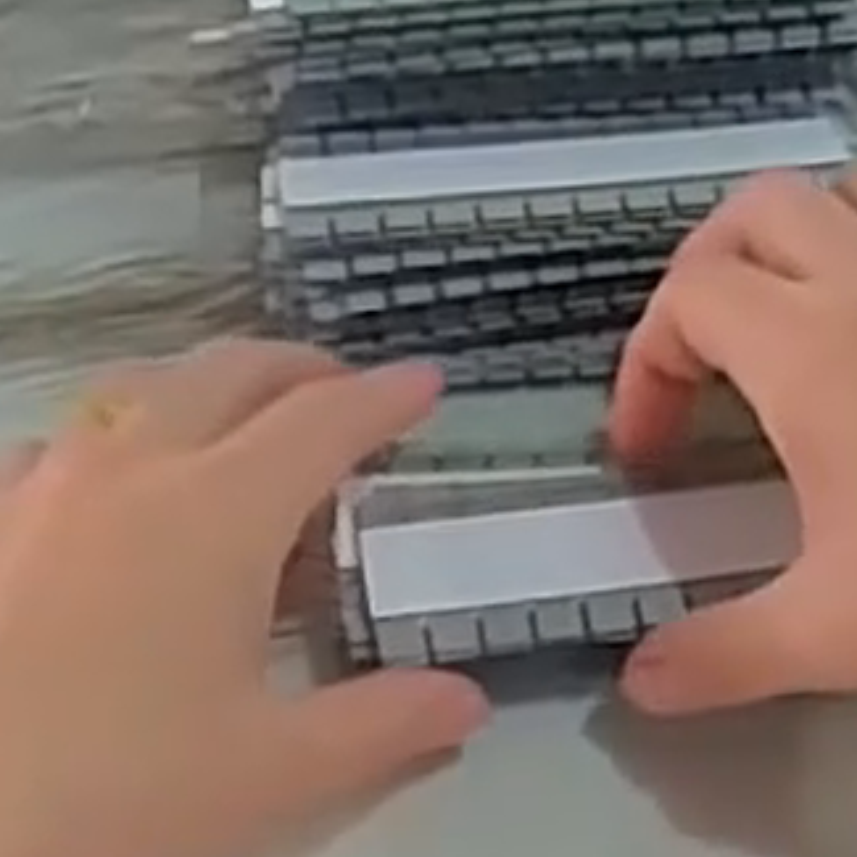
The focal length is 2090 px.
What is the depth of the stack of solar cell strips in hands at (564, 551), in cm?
42.8
